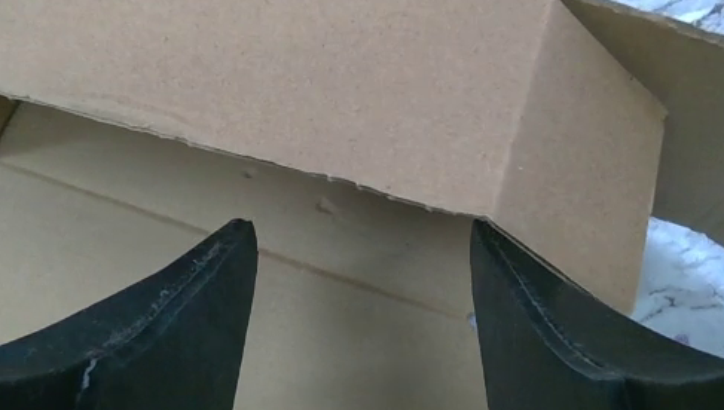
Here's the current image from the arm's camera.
Is it the spot at (x=620, y=263) or the spot at (x=461, y=233) that's farther from the camera? Answer in a sentence.
=> Depth comparison of the spot at (x=620, y=263) and the spot at (x=461, y=233): the farther is the spot at (x=461, y=233).
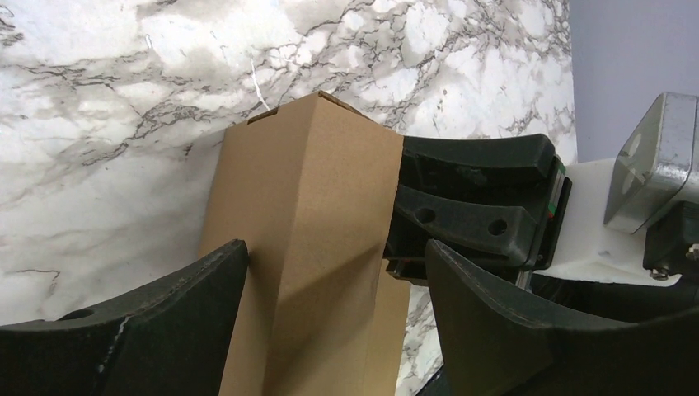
Is it the spot at (x=406, y=372) or the spot at (x=531, y=231) that's farther from the camera? Answer in a sentence.
=> Depth comparison of the spot at (x=406, y=372) and the spot at (x=531, y=231): the farther is the spot at (x=406, y=372).
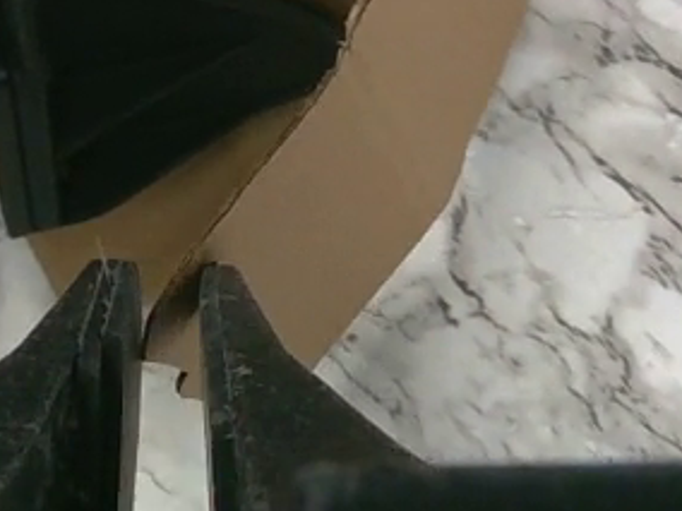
Is it the spot at (x=632, y=361) or the spot at (x=114, y=437) that's farther from the camera? Answer in a sentence.
=> Depth comparison of the spot at (x=632, y=361) and the spot at (x=114, y=437): the farther is the spot at (x=632, y=361).
